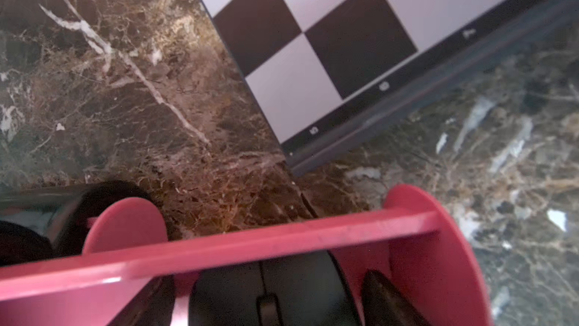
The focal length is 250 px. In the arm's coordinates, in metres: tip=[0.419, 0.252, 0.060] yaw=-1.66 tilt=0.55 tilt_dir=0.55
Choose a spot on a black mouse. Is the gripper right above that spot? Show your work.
Black mouse: pixel (280, 315)
Where the gripper would land: (267, 282)
Offset right in the image ~ 0.010 m
Offset up in the image ~ 0.002 m
Image right, in the arm's axes = (cos(yaw), sin(yaw)) = (cos(-1.66), sin(-1.66)) = (-0.089, -0.996)
Image up, in the arm's axes = (-sin(yaw), cos(yaw)) = (0.996, -0.089)
Move = offset right * image right + offset up * image up = 0.010 * (-0.089, -0.996) + 0.002 * (0.996, -0.089) = (0.001, -0.010) m
New position = tip + move = (0.419, 0.252) + (0.001, -0.010) = (0.420, 0.242) m
Length of the move = sqrt(0.001**2 + (-0.010)**2) = 0.010 m
Lined up (within 0.02 m)? 0.010 < 0.02, so yes
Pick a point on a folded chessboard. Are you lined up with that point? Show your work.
Folded chessboard: pixel (357, 6)
Where the gripper would land: (267, 282)
Offset right in the image ~ 0.030 m
Offset up in the image ~ 0.094 m
Image right, in the arm's axes = (cos(yaw), sin(yaw)) = (cos(-1.66), sin(-1.66)) = (-0.089, -0.996)
Image up, in the arm's axes = (-sin(yaw), cos(yaw)) = (0.996, -0.089)
Move = offset right * image right + offset up * image up = 0.030 * (-0.089, -0.996) + 0.094 * (0.996, -0.089) = (0.091, -0.038) m
New position = tip + move = (0.419, 0.252) + (0.091, -0.038) = (0.510, 0.214) m
Length of the move = sqrt(0.091**2 + (-0.038)**2) = 0.099 m
Lined up (within 0.02 m)? 0.099 >= 0.02, so no
